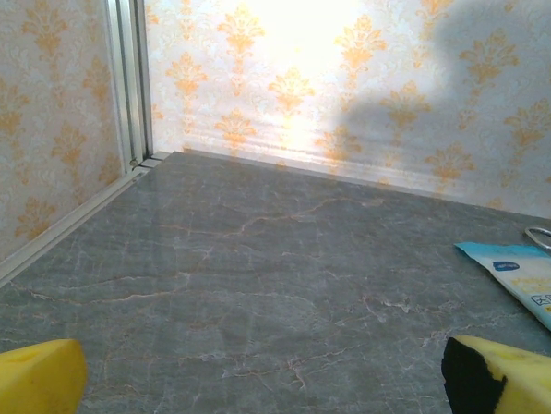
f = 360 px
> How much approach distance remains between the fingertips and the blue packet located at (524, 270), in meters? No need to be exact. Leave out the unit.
0.20
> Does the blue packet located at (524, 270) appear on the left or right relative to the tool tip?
right
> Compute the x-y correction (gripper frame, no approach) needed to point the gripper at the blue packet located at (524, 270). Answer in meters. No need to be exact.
right: 0.23 / down: 0.10
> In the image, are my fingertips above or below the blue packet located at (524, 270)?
below
